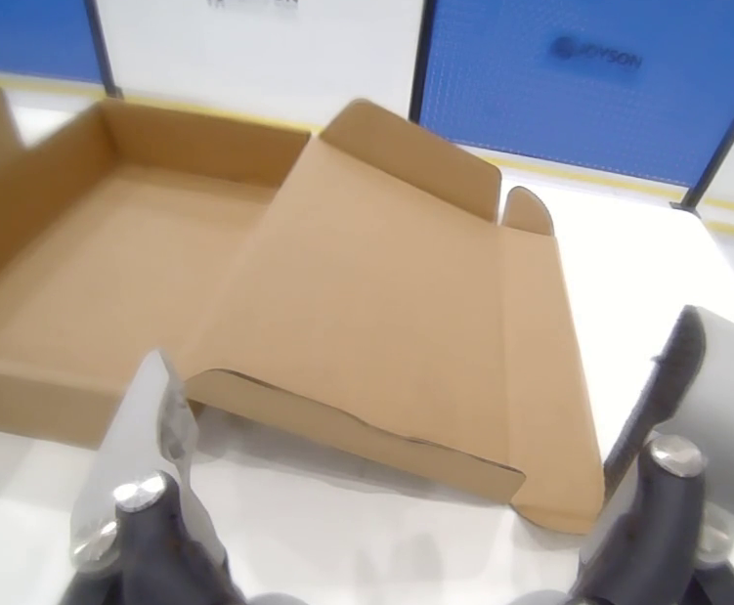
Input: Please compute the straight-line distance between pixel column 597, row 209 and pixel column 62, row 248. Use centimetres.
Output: That's roughly 55.4 centimetres.
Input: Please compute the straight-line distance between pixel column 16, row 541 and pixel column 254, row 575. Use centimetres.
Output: That's roughly 12.6 centimetres.
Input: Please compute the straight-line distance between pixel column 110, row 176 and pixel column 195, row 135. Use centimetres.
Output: That's roughly 9.7 centimetres.
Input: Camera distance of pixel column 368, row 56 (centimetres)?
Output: I'd estimate 213.2 centimetres.
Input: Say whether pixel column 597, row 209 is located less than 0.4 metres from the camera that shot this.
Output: no
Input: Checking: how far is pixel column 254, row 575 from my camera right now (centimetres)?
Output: About 24.4 centimetres.
